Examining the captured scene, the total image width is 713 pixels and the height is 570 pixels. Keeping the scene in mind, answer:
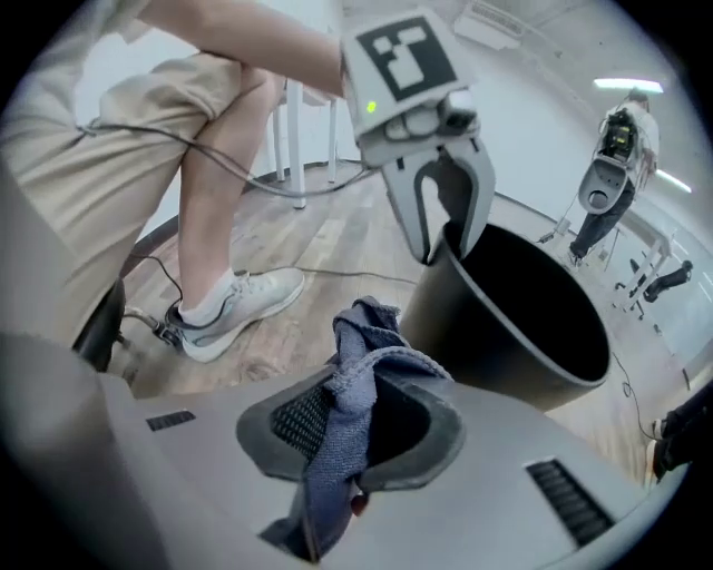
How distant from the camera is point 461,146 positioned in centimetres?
10.3

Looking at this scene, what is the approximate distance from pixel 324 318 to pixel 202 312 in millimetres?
237

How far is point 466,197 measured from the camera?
129 mm

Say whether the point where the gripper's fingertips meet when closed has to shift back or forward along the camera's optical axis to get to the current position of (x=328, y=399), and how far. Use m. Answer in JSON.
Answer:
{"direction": "back", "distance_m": 0.031}

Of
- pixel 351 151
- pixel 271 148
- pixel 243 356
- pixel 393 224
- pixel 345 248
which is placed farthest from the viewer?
pixel 351 151

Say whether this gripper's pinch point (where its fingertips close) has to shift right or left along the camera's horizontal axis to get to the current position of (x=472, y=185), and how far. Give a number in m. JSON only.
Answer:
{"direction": "right", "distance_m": 0.109}

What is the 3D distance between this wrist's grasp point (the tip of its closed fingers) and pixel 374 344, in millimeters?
23

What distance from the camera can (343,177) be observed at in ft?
5.173

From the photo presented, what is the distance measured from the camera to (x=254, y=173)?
1.180 m

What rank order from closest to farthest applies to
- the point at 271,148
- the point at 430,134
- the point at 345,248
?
the point at 430,134, the point at 345,248, the point at 271,148

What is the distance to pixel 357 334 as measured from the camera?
0.111 meters

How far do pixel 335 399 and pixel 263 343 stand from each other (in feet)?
0.996

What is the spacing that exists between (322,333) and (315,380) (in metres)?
0.268

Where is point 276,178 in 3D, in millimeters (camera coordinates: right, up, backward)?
(-761, 1015, -1405)

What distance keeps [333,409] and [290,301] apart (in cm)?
33.7

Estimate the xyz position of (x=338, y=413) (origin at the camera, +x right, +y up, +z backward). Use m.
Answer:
(-0.008, -0.065, -0.071)

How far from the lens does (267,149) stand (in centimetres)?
121.3

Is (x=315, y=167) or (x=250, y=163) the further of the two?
(x=315, y=167)

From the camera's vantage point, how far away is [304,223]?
70.8 cm

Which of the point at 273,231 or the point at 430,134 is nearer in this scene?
the point at 430,134

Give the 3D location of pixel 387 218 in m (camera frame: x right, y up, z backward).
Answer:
(0.161, 0.322, -0.808)

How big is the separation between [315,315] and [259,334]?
12.9cm

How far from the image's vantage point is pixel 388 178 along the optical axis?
12.5cm

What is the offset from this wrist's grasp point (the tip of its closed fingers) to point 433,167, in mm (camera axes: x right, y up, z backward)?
(74, 151, -13)

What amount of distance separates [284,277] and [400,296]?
0.293 m

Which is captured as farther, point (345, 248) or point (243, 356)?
point (345, 248)

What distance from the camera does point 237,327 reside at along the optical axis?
0.967 ft
